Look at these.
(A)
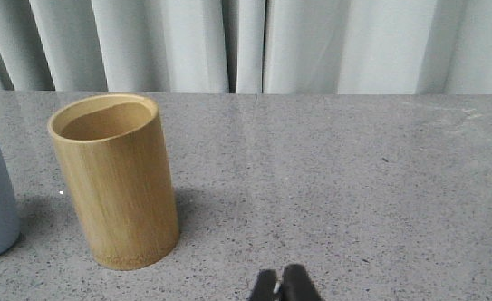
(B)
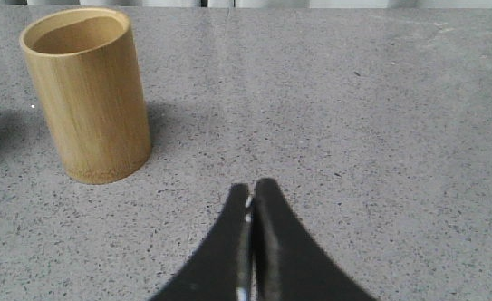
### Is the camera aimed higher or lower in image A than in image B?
higher

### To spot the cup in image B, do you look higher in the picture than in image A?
yes

